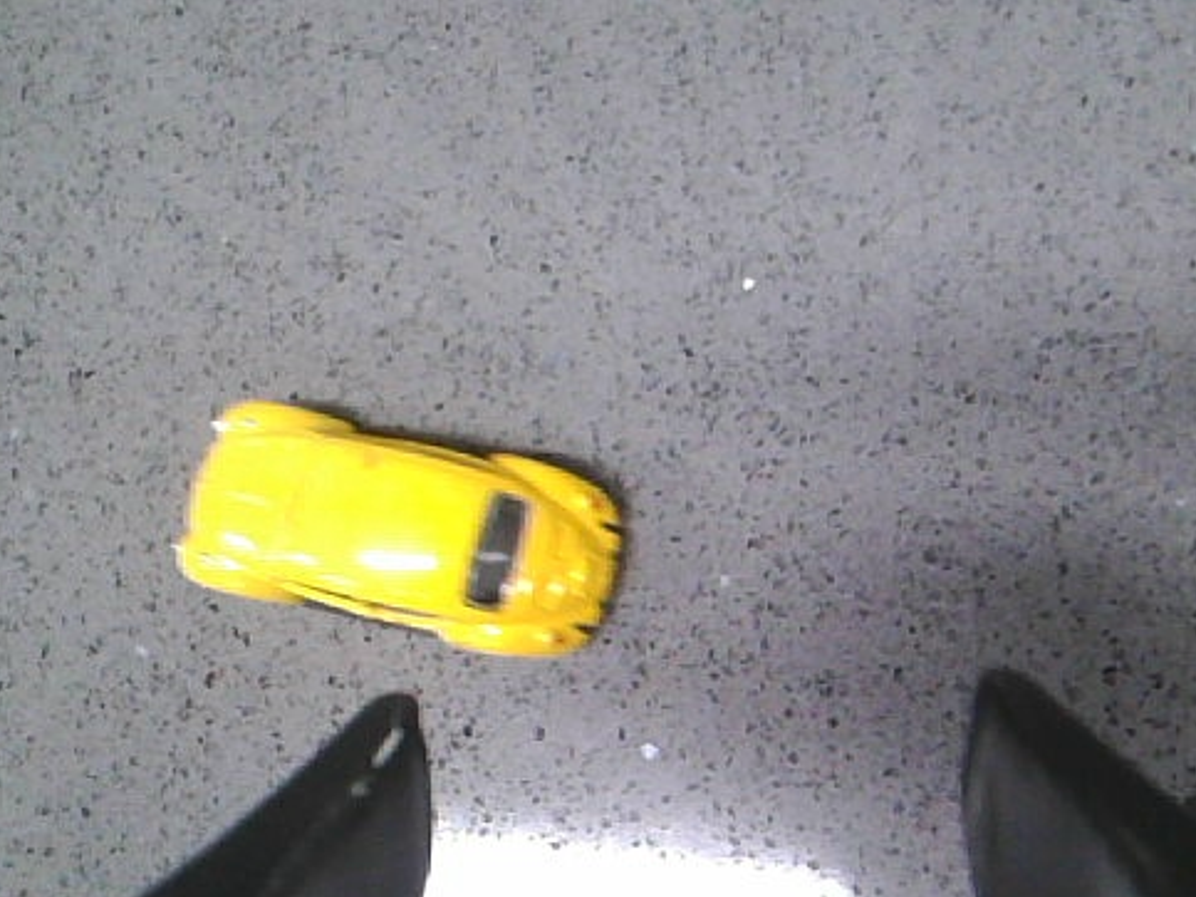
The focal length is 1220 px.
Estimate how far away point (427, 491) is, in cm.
27.4
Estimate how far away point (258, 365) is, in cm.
32.3
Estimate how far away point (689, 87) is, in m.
0.321
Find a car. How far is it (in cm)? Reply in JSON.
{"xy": [489, 551], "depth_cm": 27.0}
